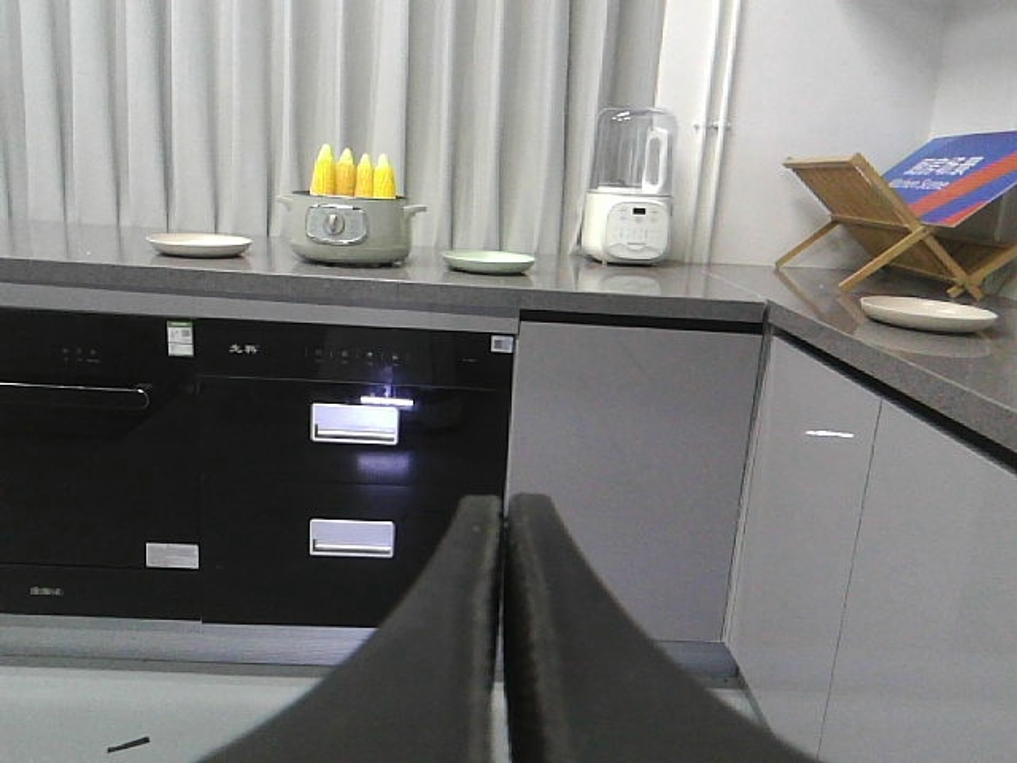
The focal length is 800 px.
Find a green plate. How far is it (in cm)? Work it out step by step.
Position in the image: (488, 263)
Edge pixels: (443, 258), (532, 265)
Size in pixels = sqrt((532 - 443)^2 + (265 - 258)^2) = 89 px
Real size: about 17.9 cm
Depth = focal length * real size / size in pixels = 800 * 17.9 / 89 = 160.9 cm
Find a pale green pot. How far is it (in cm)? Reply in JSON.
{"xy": [351, 228], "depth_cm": 151.3}
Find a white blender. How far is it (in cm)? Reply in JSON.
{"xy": [631, 191], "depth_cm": 185.9}
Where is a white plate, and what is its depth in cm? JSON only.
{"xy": [199, 245], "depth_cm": 152.4}
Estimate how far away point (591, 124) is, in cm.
197.4
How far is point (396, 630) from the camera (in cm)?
8.1
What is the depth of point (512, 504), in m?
0.119
